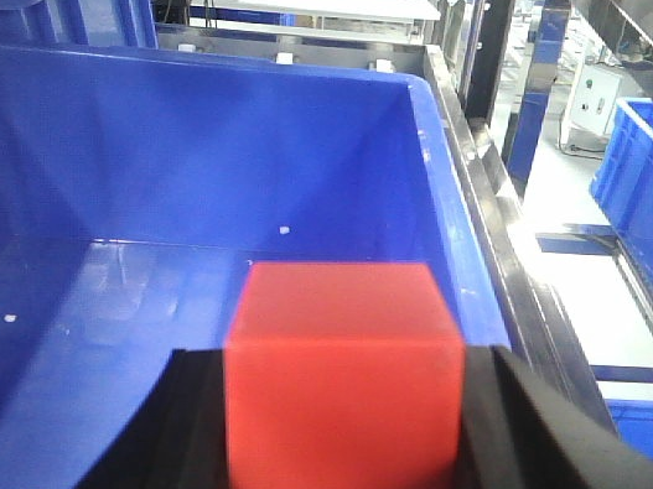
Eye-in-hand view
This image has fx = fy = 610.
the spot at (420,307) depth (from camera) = 9.7 centimetres
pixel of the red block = (340,399)
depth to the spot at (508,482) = 7.9 centimetres
